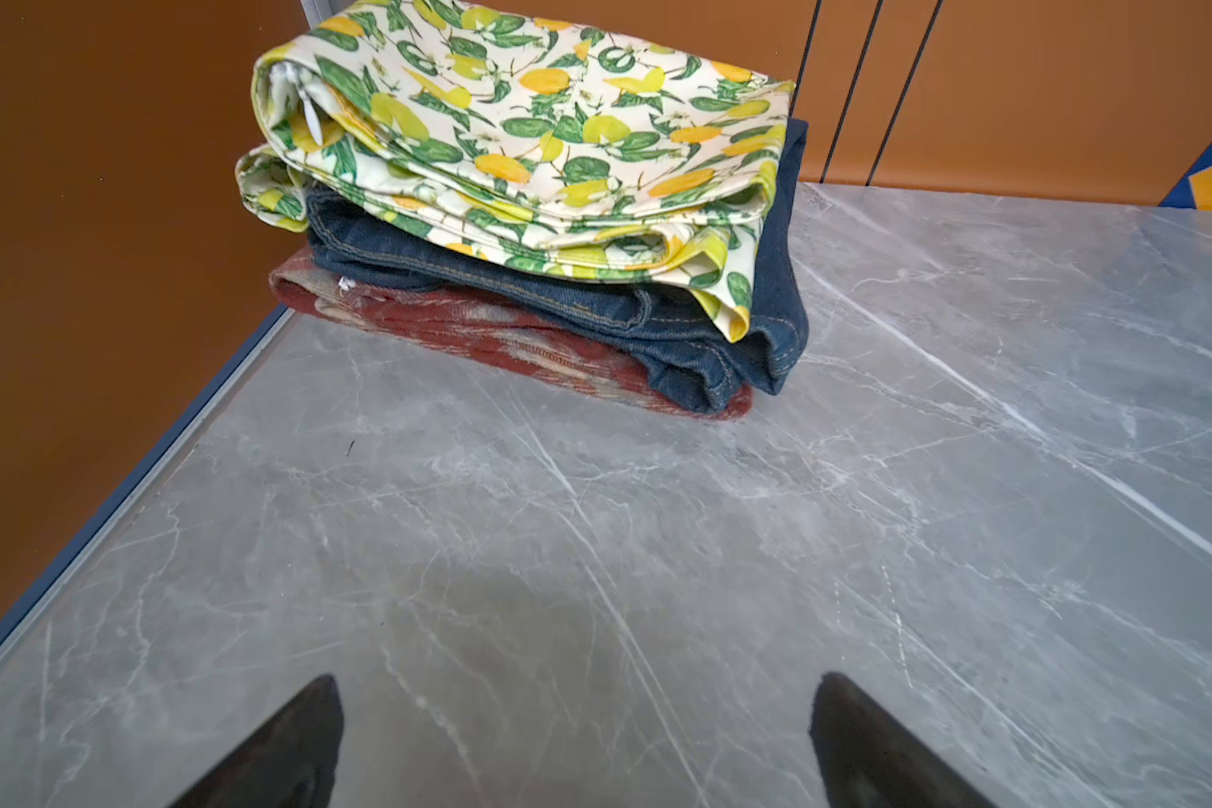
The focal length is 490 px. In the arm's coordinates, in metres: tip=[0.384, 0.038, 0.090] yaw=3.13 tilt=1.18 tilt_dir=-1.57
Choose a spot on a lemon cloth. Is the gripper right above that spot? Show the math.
Lemon cloth: pixel (576, 152)
Going straight down, the gripper lands at: (583, 771)
Gap right in the image ~ 0.001 m
Gap up in the image ~ 0.198 m
Image right, in the arm's axes = (cos(yaw), sin(yaw)) = (cos(3.13), sin(3.13)) = (-1.000, 0.012)
Image up, in the arm's axes = (-sin(yaw), cos(yaw)) = (-0.012, -1.000)
Move = gap right * image right + gap up * image up = 0.001 * (-1.000, 0.012) + 0.198 * (-0.012, -1.000) = (-0.003, -0.198) m
Goal = tip + move = (0.384, 0.038) + (-0.003, -0.198) = (0.381, -0.160) m
Length of the move = sqrt((-0.003)**2 + (-0.198)**2) = 0.198 m
Lined up (within 0.02 m)? 0.198 >= 0.02, so no
